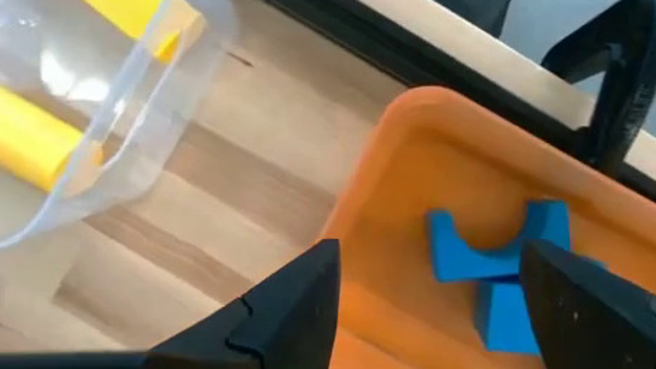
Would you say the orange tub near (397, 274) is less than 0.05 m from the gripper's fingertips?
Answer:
no
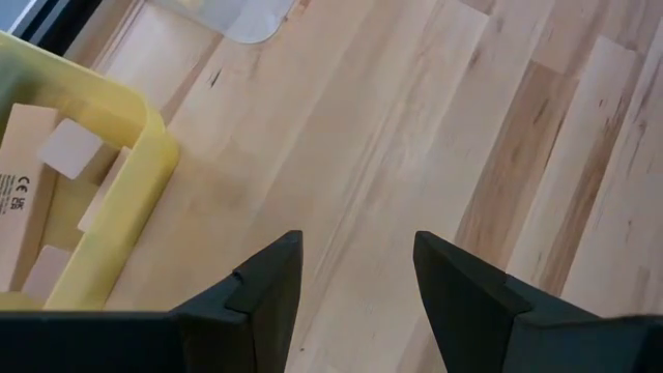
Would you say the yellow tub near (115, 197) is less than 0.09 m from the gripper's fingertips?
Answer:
no
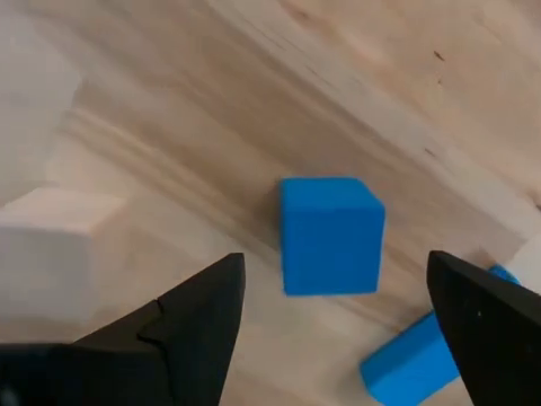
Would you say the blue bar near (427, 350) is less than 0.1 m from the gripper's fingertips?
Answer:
yes
